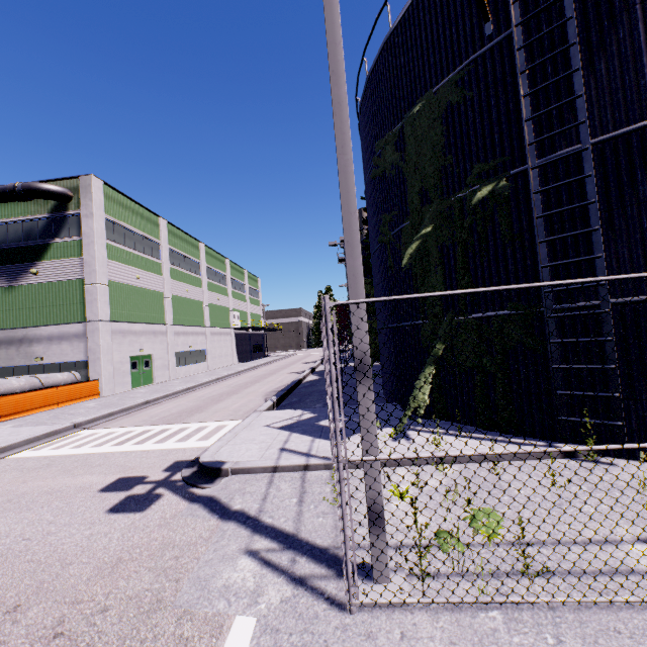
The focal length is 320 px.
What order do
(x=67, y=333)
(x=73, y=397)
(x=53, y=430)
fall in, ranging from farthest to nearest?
(x=67, y=333) > (x=73, y=397) > (x=53, y=430)

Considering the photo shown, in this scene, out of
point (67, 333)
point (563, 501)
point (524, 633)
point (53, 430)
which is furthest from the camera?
point (67, 333)

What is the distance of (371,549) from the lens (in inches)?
136

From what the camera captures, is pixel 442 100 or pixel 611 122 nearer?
pixel 611 122

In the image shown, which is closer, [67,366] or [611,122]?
[611,122]

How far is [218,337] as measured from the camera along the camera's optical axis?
4122 centimetres

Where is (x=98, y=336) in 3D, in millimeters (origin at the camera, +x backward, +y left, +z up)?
(-21531, 14971, -841)

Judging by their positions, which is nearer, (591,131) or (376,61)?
(591,131)

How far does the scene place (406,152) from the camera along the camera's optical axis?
9.77 meters

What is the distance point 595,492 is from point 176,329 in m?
32.2

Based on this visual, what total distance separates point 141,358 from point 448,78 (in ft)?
87.8

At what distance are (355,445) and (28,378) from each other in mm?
20244

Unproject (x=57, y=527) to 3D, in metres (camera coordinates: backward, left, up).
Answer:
(-5.54, 4.56, -3.49)

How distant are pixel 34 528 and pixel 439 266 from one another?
1013cm

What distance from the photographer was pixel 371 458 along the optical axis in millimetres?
3238

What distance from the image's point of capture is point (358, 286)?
356 centimetres

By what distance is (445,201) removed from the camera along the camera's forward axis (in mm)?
8570

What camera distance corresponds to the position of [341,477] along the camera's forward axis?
325cm

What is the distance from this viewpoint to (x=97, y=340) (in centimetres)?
2153

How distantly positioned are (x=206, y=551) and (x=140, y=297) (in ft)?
85.2

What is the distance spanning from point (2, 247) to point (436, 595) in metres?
31.5

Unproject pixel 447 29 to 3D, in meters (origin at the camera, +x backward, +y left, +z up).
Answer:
(-8.37, -3.20, 7.60)

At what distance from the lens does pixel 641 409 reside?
5898mm
